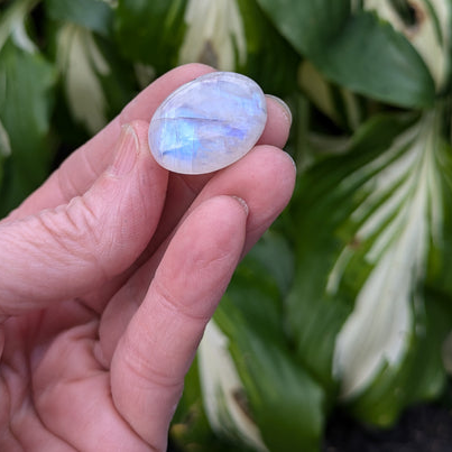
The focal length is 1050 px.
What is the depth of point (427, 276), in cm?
28.7
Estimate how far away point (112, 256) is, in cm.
20.7
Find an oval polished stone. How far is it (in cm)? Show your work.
Position in the image: (208, 123)
Edge pixels: (153, 155), (263, 92)
Apparent size = sqrt((263 - 153)^2 + (155 - 92)^2) = 127 px
Actual size ≈ 2.5 cm
Distance from the camera = focal length * actual size / apparent size = 1050 * 2.5 / 127 = 20.7 cm
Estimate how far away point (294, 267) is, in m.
0.29
